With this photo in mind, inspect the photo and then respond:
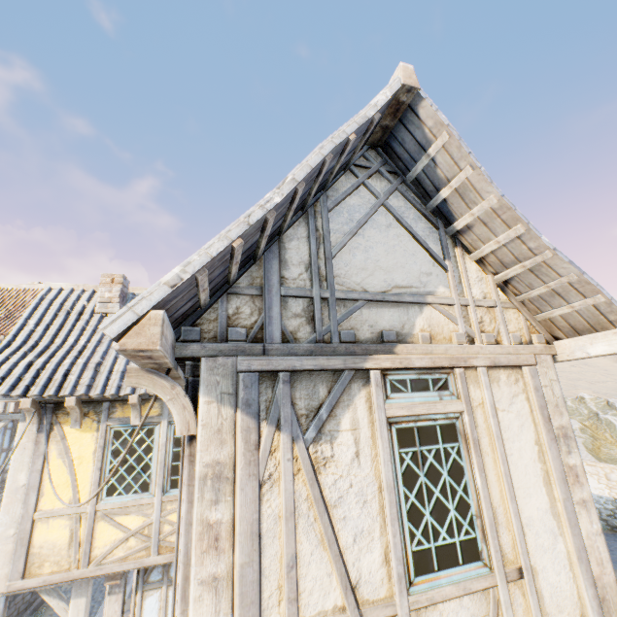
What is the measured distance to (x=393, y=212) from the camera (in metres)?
3.83

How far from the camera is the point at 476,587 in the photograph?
2.67 m

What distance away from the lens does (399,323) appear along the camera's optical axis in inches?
134

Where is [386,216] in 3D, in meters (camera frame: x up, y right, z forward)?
(1.14, 0.96, 3.83)

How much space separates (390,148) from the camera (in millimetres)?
3992

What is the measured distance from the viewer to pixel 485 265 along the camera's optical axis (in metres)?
4.01

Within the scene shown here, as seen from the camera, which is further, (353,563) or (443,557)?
(443,557)

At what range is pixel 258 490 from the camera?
239 centimetres

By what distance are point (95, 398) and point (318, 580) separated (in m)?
5.62

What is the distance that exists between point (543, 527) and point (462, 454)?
1.08 meters

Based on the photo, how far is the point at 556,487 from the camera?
126 inches

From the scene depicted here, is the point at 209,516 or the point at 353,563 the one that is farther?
the point at 353,563

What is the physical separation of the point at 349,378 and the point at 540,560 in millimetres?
2508

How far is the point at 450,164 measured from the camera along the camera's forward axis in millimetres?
3564

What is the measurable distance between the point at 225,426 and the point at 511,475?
2.87 metres

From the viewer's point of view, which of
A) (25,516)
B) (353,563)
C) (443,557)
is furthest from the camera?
(25,516)

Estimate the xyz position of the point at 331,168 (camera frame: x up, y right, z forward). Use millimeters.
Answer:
(1454, 240, 3224)

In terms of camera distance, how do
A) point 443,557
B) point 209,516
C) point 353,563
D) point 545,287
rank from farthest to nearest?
1. point 545,287
2. point 443,557
3. point 353,563
4. point 209,516

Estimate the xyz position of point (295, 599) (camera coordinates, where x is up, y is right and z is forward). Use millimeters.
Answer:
(-2100, -92, 2247)

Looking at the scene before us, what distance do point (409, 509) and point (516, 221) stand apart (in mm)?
3142

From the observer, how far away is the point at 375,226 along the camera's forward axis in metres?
3.73

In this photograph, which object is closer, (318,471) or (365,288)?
(318,471)

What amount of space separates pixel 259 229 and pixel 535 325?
3.70 meters
